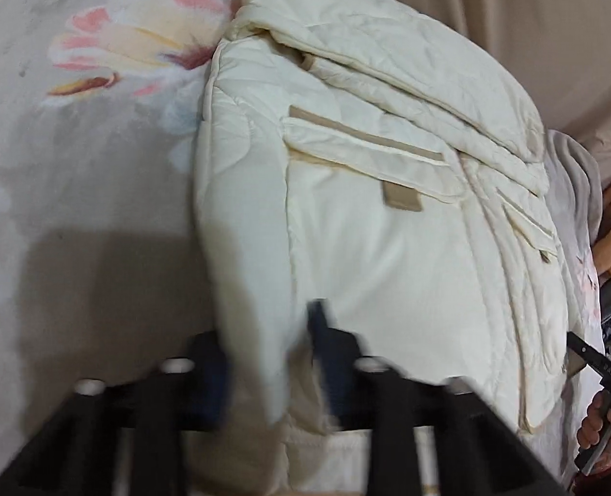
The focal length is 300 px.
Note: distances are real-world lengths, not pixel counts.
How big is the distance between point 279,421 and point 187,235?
0.091m

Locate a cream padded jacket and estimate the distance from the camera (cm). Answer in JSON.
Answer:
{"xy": [371, 189], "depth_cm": 17.0}

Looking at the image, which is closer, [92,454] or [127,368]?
[92,454]

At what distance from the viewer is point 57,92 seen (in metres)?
0.127

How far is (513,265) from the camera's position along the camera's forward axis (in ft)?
0.767

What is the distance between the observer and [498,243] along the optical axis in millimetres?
233

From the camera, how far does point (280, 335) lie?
0.104 metres

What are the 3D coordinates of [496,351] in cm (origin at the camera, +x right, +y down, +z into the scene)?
(14.6, 7.8, 18.3)

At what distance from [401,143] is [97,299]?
225 mm

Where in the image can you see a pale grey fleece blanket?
[8, 189]

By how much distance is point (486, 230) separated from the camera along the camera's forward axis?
0.229 m

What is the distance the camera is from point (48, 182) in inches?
4.27

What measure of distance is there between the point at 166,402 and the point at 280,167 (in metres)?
0.116

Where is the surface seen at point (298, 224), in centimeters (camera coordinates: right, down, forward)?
(-0.3, -1.1, 13.8)

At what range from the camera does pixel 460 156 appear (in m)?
0.291

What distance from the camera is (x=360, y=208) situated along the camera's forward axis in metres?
0.158

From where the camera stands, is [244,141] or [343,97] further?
[343,97]

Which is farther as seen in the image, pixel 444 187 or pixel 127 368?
pixel 444 187

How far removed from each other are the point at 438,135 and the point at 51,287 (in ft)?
1.064
